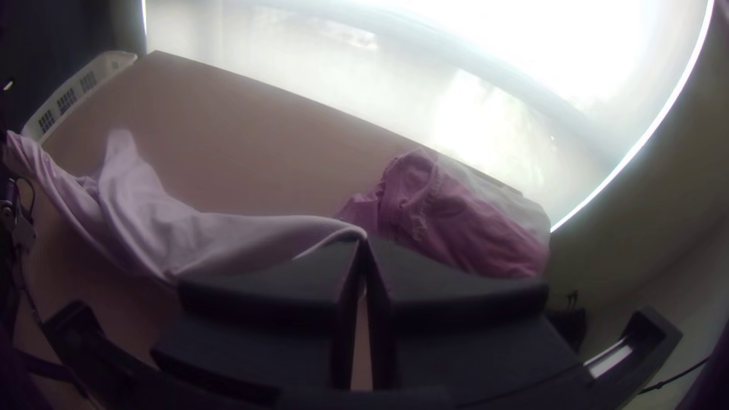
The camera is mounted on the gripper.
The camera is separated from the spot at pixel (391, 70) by 0.650 metres.
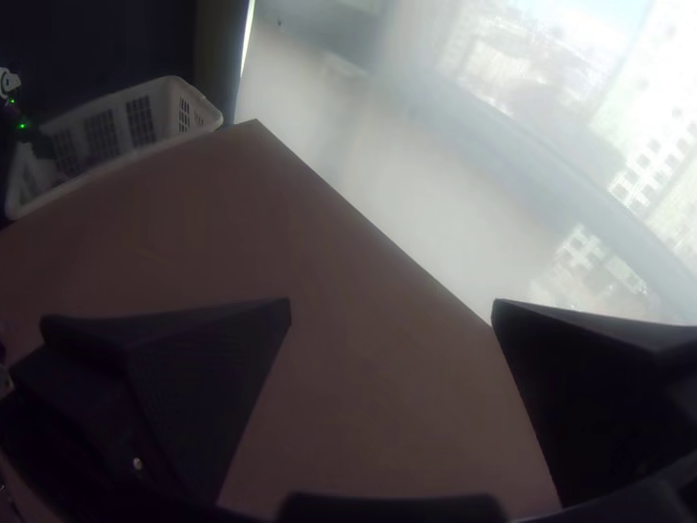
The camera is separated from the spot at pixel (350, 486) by 0.309 metres.
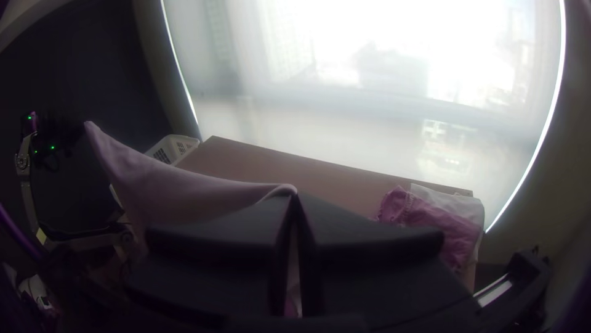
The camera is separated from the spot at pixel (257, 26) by 0.804 metres.
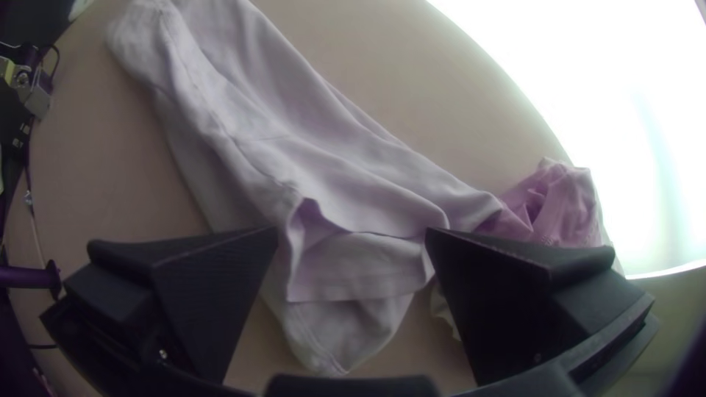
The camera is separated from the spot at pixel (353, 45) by 0.286 metres.
